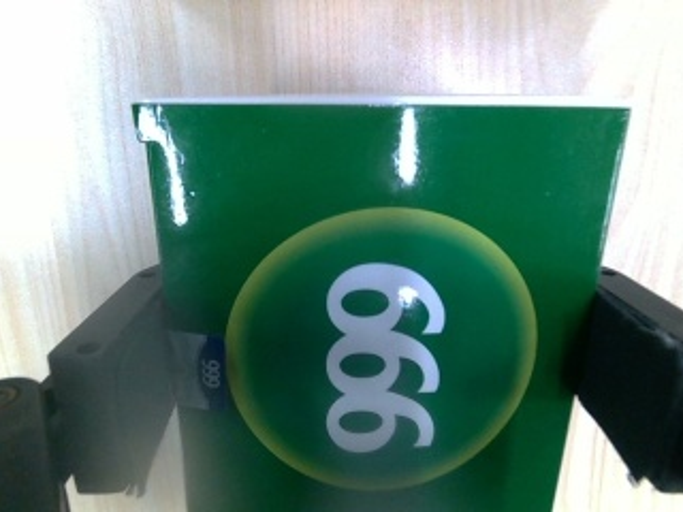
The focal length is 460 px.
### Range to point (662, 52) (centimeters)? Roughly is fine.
15

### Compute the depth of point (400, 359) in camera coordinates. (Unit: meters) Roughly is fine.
0.08

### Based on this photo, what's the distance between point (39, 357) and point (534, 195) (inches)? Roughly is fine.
8

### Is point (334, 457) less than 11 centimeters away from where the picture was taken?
yes

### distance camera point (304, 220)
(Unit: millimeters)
74

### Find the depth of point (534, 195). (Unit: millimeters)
74

